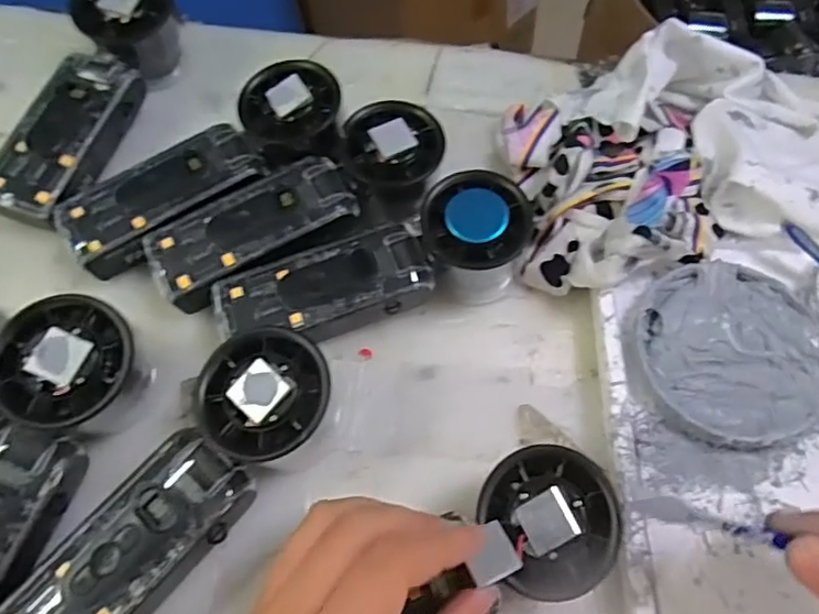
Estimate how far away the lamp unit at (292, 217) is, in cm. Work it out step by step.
Endpoints: (152, 274), (440, 123)
True size ≈ 18.0 cm
Apparent size = √((440 - 152)² + (274 - 123)²) = 325 px
Focal length ≈ 650 px
Depth = focal length · true size / apparent size = 650 · 18.0 / 325 = 36.0 cm
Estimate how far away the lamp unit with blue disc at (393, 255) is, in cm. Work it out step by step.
Endpoints: (213, 306), (532, 217)
True size ≈ 17.7 cm
Apparent size = √((532 - 213)² + (306 - 217)²) = 331 px
Depth = focal length · true size / apparent size = 650 · 17.7 / 331 = 34.8 cm
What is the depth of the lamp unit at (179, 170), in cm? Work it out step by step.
Endpoints: (70, 249), (334, 79)
True size ≈ 17.9 cm
Apparent size = √((334 - 70)² + (249 - 79)²) = 314 px
Depth = focal length · true size / apparent size = 650 · 17.9 / 314 = 37.1 cm
